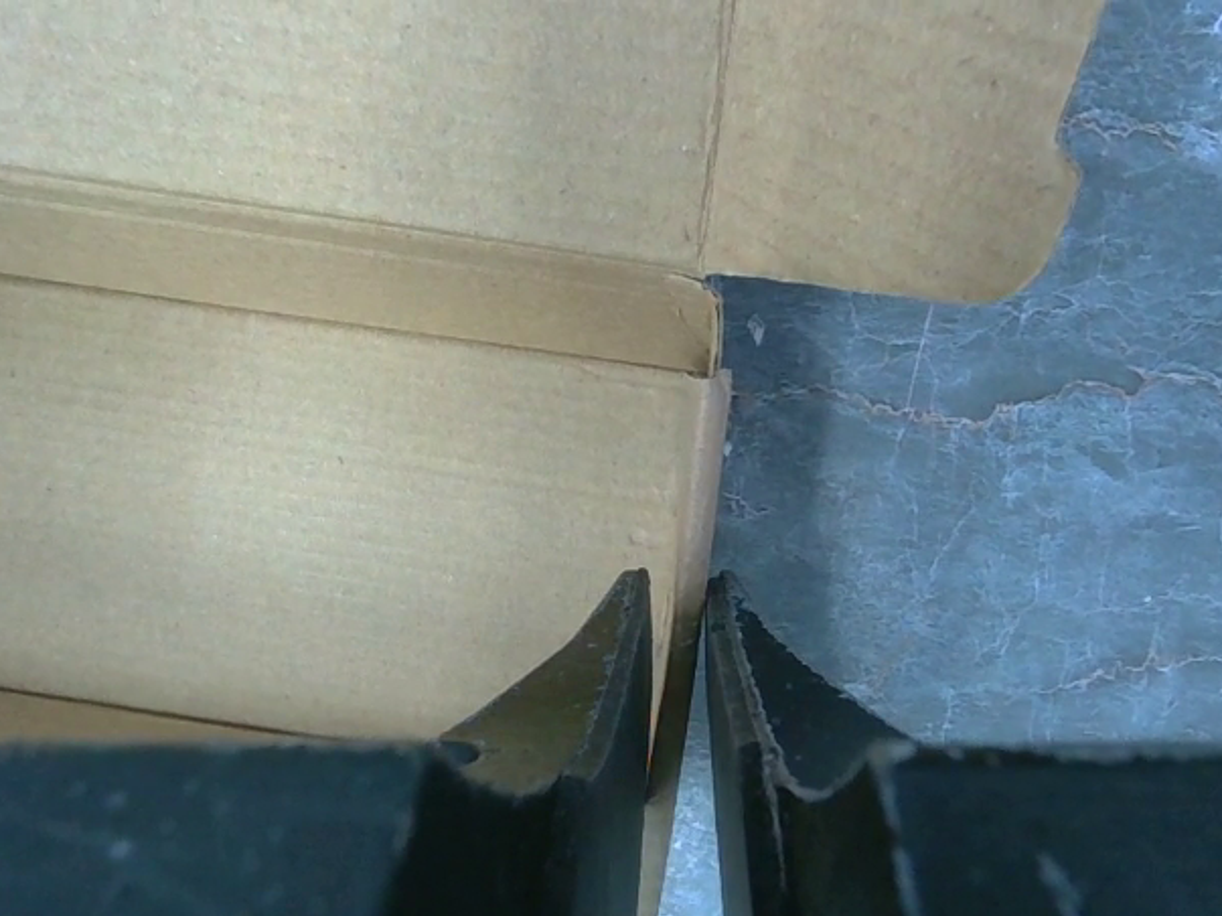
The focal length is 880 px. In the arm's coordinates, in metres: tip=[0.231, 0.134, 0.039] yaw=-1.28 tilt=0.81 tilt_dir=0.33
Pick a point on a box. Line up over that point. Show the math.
Box: at (276, 254)
Going straight down, the gripper lands at: (684, 559)
Offset right in the picture ≈ -0.065 m
Offset up in the picture ≈ 0.056 m
Picture right, in the arm's axes = (cos(yaw), sin(yaw)) = (cos(-1.28), sin(-1.28)) = (0.287, -0.958)
Picture up, in the arm's axes = (-sin(yaw), cos(yaw)) = (0.958, 0.287)
Move = offset right · picture right + offset up · picture up = -0.065 · (0.287, -0.958) + 0.056 · (0.958, 0.287) = (0.035, 0.078) m
Goal = tip + move = (0.231, 0.134) + (0.035, 0.078) = (0.266, 0.212) m
Length of the move = √(0.035² + 0.078²) = 0.085 m
Lined up to begin with (within 0.02 m)? 0.085 ≥ 0.02, so no
